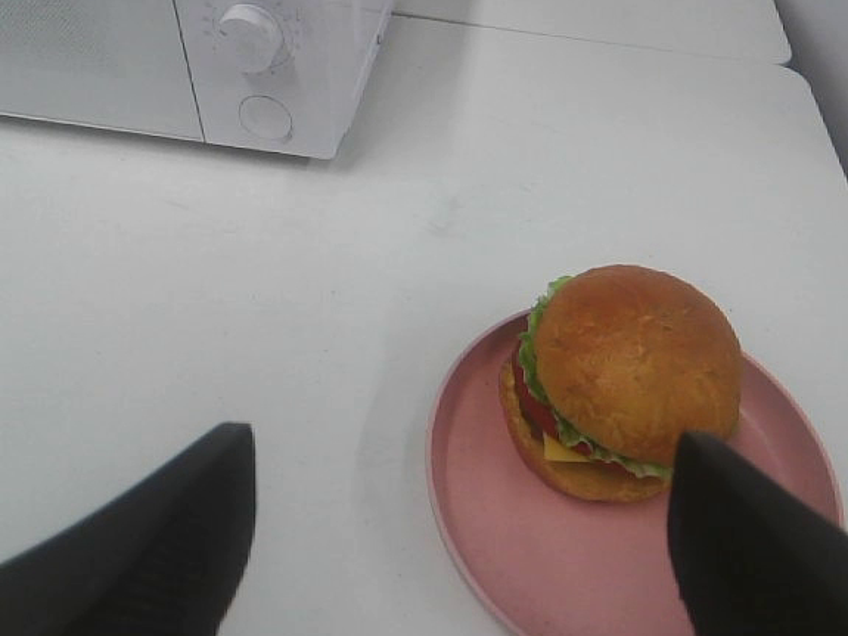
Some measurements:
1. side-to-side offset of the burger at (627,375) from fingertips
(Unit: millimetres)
Probably 71 mm right.
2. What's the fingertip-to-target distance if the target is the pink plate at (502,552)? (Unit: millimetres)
That's about 243 mm.
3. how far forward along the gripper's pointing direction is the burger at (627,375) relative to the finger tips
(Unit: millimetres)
Estimated 181 mm.
